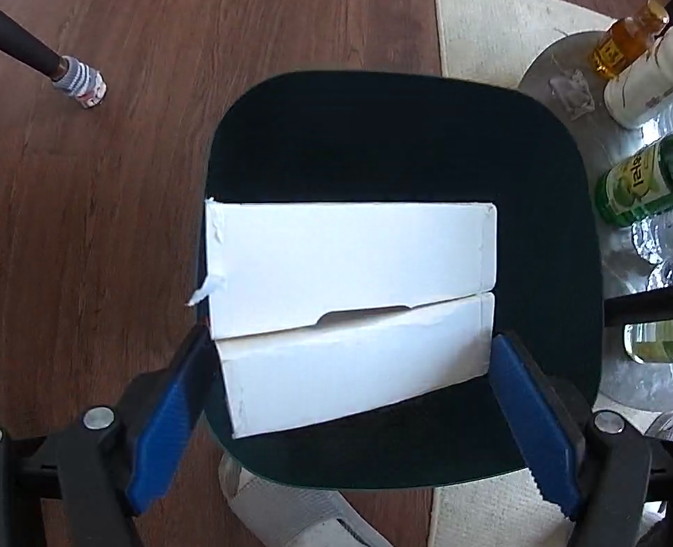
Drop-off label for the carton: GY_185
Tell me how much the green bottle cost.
I can't tell what the green bottle cost from a photo.
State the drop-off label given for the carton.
GY_185
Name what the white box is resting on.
A dark seat
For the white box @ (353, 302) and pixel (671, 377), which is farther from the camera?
pixel (671, 377)
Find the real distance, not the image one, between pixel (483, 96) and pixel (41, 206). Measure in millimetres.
557
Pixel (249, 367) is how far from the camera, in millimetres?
94
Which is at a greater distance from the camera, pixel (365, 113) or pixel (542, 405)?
pixel (365, 113)
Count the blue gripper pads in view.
There are two blue gripper pads.
